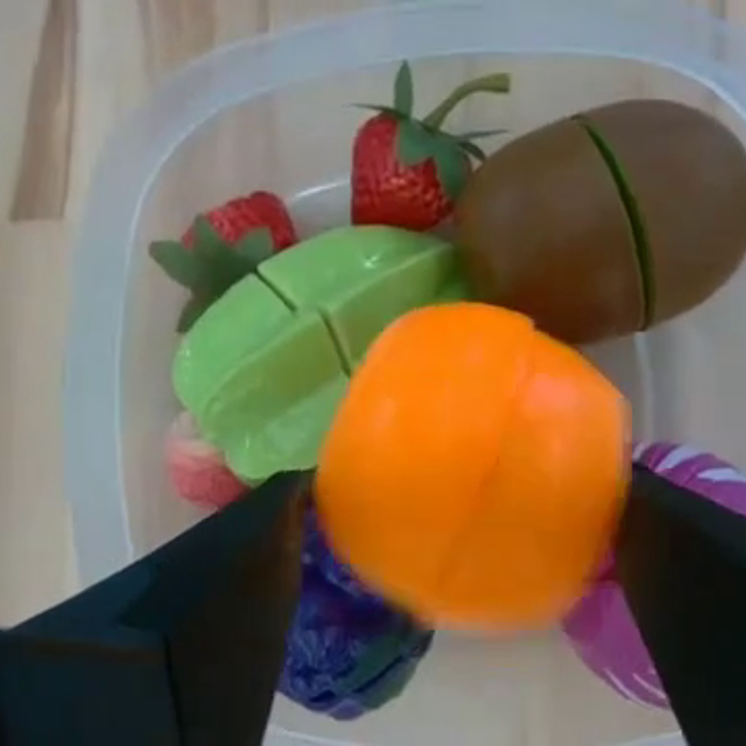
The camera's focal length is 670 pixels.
<question>So that the arms' paths don't cross, which object should the right-hand arm in the image handle, the smooth orange toy fruit near (473, 456) or the strawberry near (243, 231)?</question>
<answer>the smooth orange toy fruit</answer>
<question>Suppose one were moved onto the camera's line of sight to the other, both keeping their distances. Which of the smooth orange toy fruit near (473, 456) or the strawberry near (243, 231) would be blocked?</question>
<answer>the strawberry</answer>
<question>Rejecting the object shown lower in the frame, which of the smooth orange toy fruit near (473, 456) or the strawberry near (243, 231) would be chosen?</question>
<answer>the strawberry</answer>
<question>If the picture were reflected across its vertical centre line, is the smooth orange toy fruit near (473, 456) then to the left or right of the strawberry near (243, 231)?</question>
<answer>left</answer>
